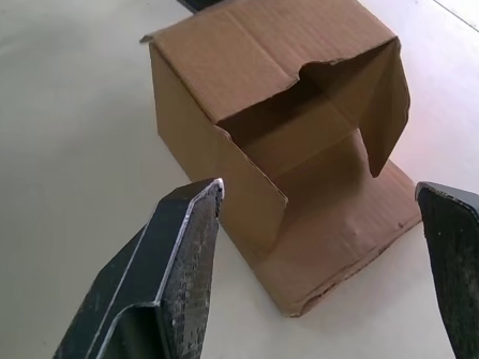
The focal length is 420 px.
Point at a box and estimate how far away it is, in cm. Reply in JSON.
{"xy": [256, 60], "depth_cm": 20.3}
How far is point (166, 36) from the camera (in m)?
0.21
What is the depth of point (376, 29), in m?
0.22
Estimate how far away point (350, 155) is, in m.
0.26
